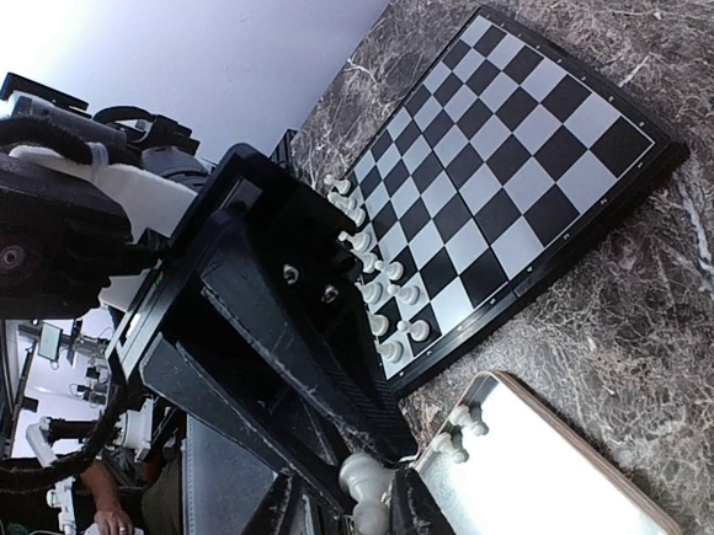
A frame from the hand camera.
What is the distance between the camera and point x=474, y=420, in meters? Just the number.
0.265
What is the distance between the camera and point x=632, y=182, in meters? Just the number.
0.203
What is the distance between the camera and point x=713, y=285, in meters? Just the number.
0.164
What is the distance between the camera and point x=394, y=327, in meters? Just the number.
0.341
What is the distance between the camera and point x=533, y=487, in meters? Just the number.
0.212
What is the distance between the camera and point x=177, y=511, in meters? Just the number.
0.756
